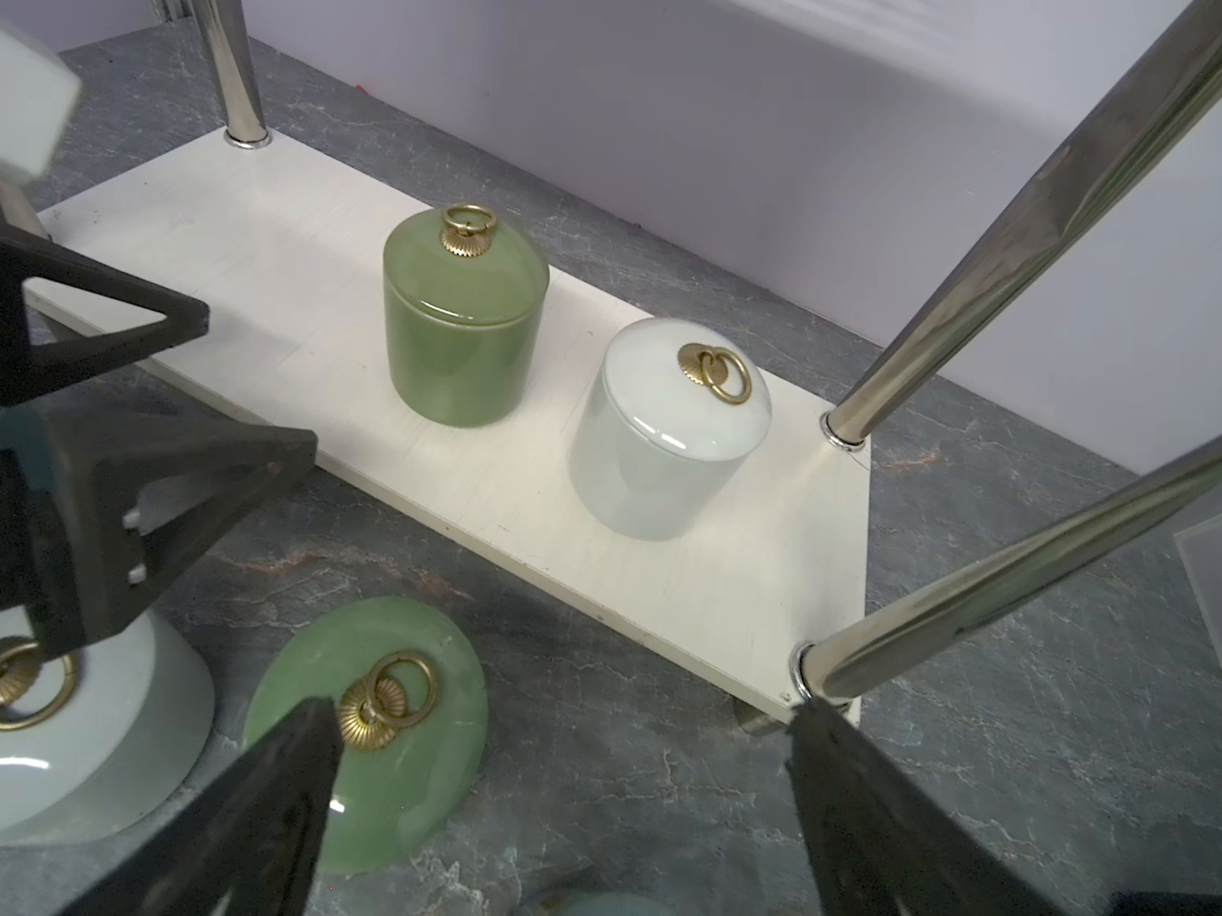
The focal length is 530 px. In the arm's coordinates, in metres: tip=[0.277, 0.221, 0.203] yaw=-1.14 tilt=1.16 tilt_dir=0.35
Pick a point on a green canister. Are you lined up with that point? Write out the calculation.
Green canister: at (467, 271)
Where the gripper would land if lowered straight down: (479, 831)
Offset right in the picture: about -0.035 m
Offset up in the picture: about 0.172 m
Picture right, in the arm's axes = (cos(yaw), sin(yaw)) = (cos(-1.14), sin(-1.14)) = (0.418, -0.909)
Picture up, in the arm's axes = (-sin(yaw), cos(yaw)) = (0.909, 0.418)
Move = offset right * picture right + offset up * picture up = -0.035 * (0.418, -0.909) + 0.172 * (0.909, 0.418) = (0.142, 0.104) m
Goal = tip + move = (0.277, 0.221) + (0.142, 0.104) = (0.419, 0.325) m
Length of the move = sqrt(0.142^2 + 0.104^2) = 0.176 m
Lined up (within 0.02 m)? 0.176 >= 0.02, so no
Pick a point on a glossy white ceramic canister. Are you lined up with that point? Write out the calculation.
Glossy white ceramic canister: at (64, 780)
Where the gripper would land if lowered straight down: (479, 831)
Offset right in the picture: about -0.130 m
Offset up in the picture: about 0.002 m
Picture right, in the arm's axes = (cos(yaw), sin(yaw)) = (cos(-1.14), sin(-1.14)) = (0.418, -0.909)
Picture up, in the arm's axes = (-sin(yaw), cos(yaw)) = (0.909, 0.418)
Move = offset right * picture right + offset up * picture up = -0.130 * (0.418, -0.909) + 0.002 * (0.909, 0.418) = (-0.053, 0.119) m
Goal = tip + move = (0.277, 0.221) + (-0.053, 0.119) = (0.224, 0.340) m
Length of the move = sqrt((-0.053)^2 + 0.119^2) = 0.130 m
Lined up (within 0.02 m)? 0.130 >= 0.02, so no
